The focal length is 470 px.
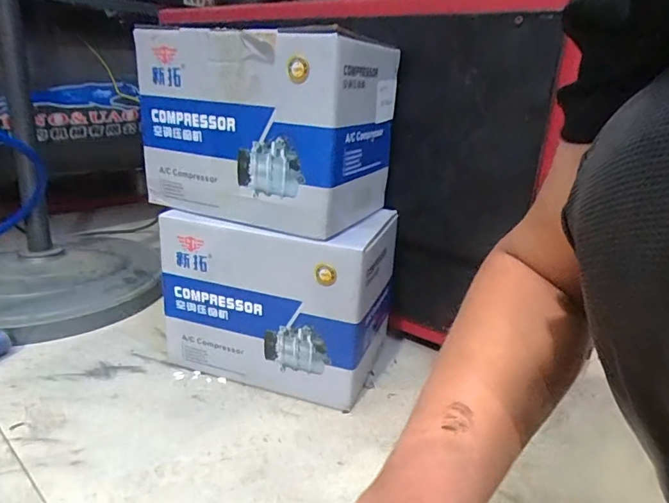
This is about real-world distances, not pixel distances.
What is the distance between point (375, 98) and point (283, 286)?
0.256 metres

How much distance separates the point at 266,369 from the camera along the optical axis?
2.018 feet

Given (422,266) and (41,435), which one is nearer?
(41,435)

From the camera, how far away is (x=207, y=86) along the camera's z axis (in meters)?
0.540

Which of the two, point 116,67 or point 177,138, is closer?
point 177,138

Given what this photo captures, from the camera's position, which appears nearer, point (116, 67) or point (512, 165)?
point (512, 165)

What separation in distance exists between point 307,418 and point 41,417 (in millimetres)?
311

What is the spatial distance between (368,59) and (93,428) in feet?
1.724

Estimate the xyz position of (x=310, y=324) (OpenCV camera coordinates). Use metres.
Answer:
(-0.029, 0.089, 0.573)

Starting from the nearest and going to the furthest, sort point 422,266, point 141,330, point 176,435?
point 176,435, point 422,266, point 141,330

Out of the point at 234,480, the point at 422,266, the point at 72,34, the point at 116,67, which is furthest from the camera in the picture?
the point at 116,67

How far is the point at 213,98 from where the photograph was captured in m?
0.546

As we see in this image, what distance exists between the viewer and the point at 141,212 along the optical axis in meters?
1.431

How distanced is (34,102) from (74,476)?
2.571 feet

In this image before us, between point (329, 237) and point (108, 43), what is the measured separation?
0.793 meters

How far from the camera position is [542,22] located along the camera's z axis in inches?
20.58

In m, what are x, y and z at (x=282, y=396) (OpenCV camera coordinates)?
(-0.067, 0.190, 0.615)

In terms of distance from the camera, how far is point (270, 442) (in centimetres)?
53.7

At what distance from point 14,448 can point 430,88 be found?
2.127 feet

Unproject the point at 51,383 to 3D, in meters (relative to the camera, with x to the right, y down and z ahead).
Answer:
(-0.370, 0.172, 0.616)

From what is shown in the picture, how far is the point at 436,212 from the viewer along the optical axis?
2.072 feet

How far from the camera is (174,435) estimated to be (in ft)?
1.757

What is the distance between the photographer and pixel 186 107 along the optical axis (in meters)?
0.563
